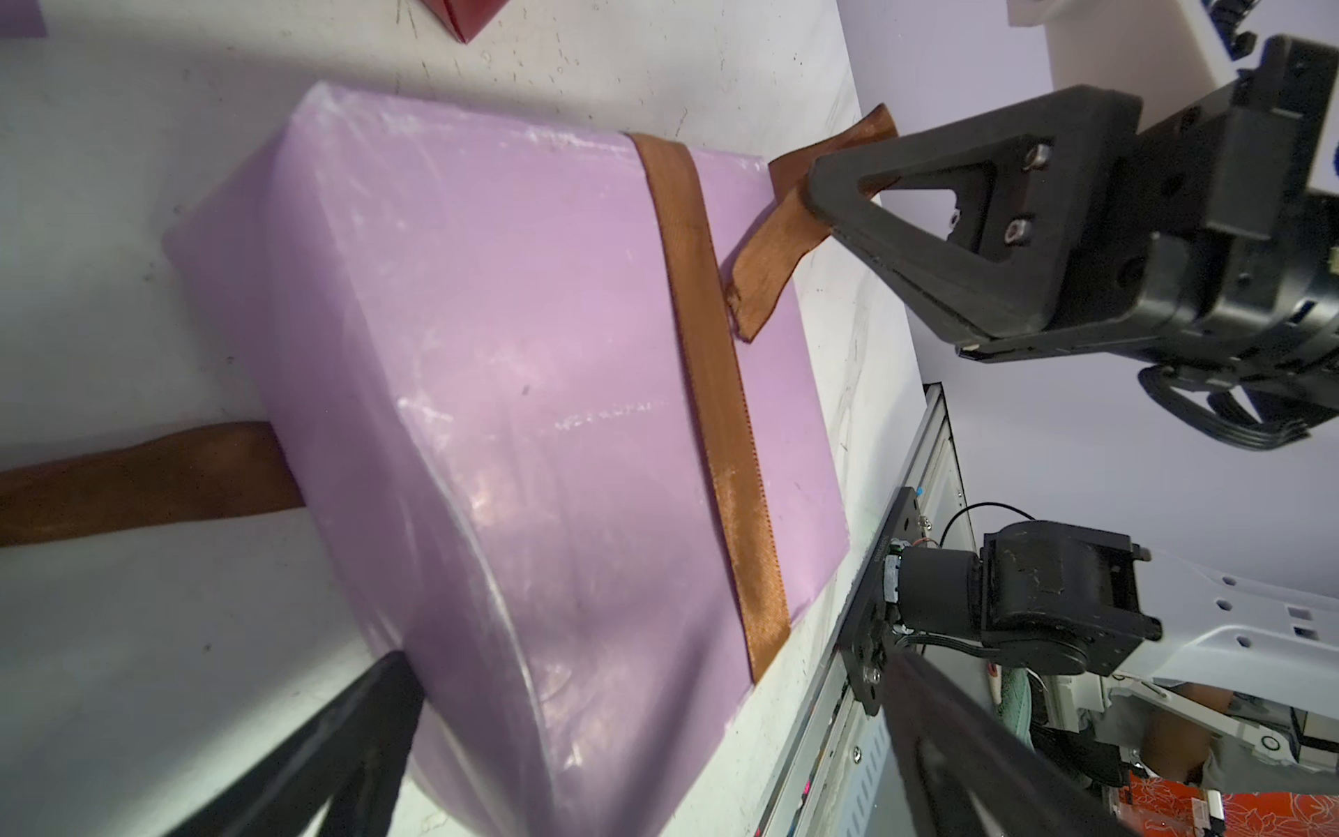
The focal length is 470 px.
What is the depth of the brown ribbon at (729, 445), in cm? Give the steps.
True size ≈ 13.4 cm
Edge pixels: (660, 139), (777, 653)
Size in pixels = sqrt((777 - 660)^2 + (653 - 139)^2) = 527 px
Depth = focal length * true size / size in pixels = 470 * 13.4 / 527 = 12.0 cm
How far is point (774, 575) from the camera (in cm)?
13.3
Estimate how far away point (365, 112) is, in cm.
6.9
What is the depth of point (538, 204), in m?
0.090
